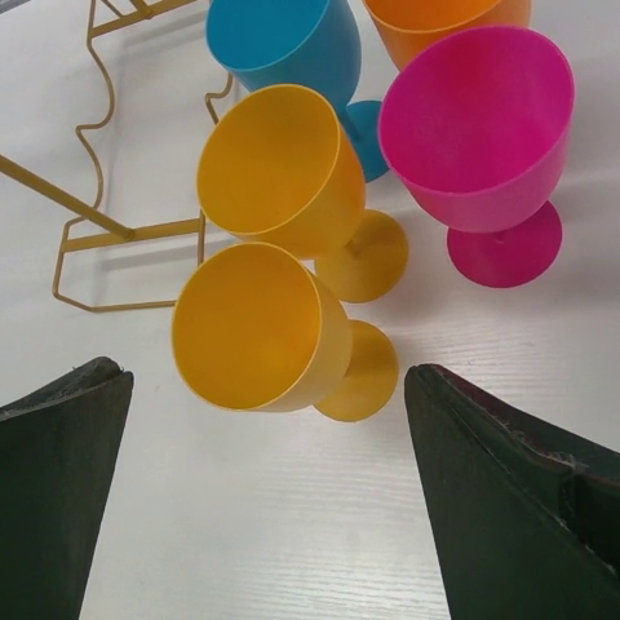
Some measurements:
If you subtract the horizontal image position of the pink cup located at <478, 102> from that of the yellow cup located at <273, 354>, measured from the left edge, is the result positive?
no
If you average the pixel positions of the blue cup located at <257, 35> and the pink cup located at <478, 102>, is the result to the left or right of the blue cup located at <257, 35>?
right
